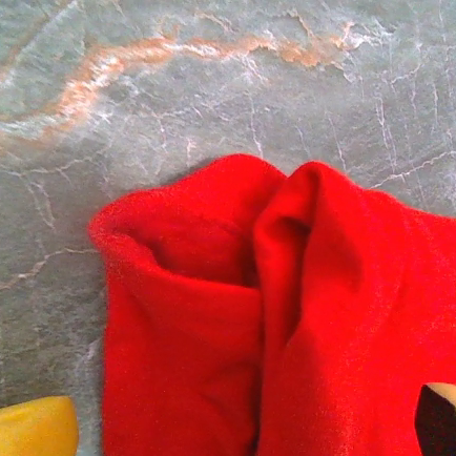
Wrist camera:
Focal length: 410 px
Prompt: how much to nudge the hand left or right for the red cloth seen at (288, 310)
Answer in centimetres.
Response: right by 1 cm

